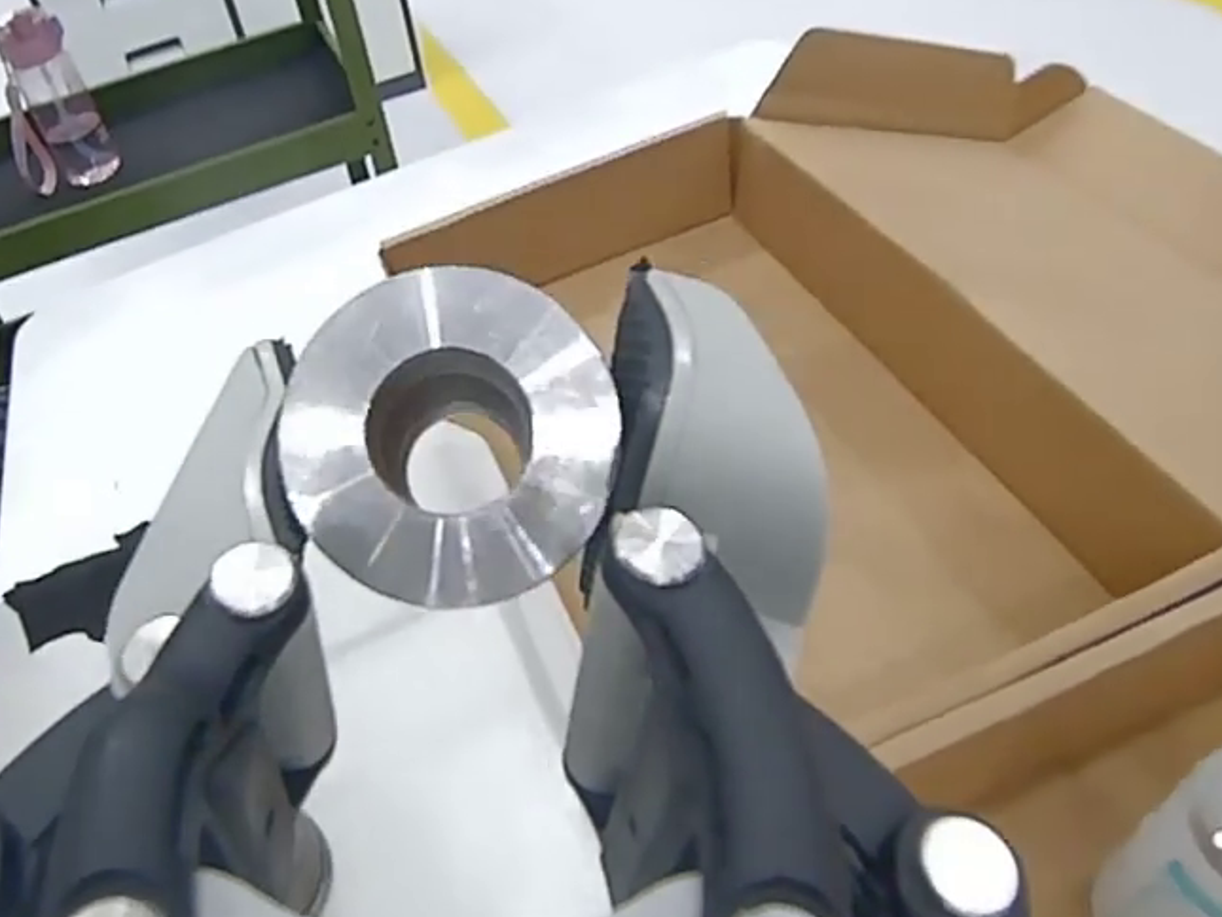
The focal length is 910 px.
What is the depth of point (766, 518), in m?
0.10
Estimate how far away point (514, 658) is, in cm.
36.8
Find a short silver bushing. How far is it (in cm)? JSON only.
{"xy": [548, 366], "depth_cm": 10.6}
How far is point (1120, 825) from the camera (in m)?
0.28
